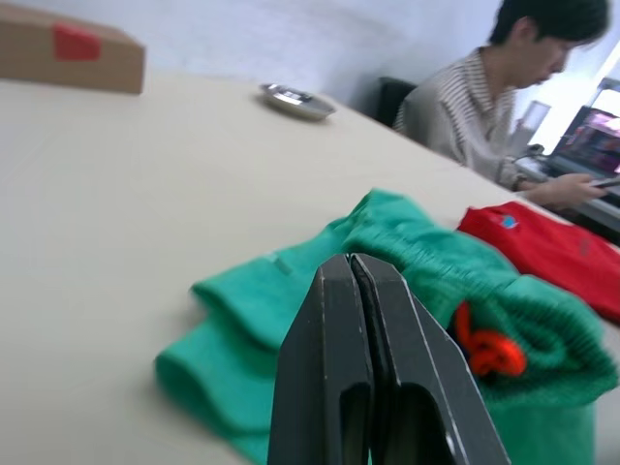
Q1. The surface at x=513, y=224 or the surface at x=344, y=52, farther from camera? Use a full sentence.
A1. Between the surface at x=513, y=224 and the surface at x=344, y=52, the object deeper in the scene is the surface at x=344, y=52.

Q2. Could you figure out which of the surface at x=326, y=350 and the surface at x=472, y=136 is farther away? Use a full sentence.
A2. Of the surface at x=326, y=350 and the surface at x=472, y=136, the one with the larger depth is the surface at x=472, y=136.

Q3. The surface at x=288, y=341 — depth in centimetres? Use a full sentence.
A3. The scene depth at the surface at x=288, y=341 is 6.8 cm.

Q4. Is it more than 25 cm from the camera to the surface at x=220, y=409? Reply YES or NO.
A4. NO

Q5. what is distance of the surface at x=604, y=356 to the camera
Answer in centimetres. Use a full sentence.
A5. From where the picture was taken, the surface at x=604, y=356 is about 15.8 cm away.

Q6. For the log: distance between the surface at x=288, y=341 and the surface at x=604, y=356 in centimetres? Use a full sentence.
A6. The vector from the surface at x=288, y=341 to the surface at x=604, y=356 has a length of 16.0 cm.

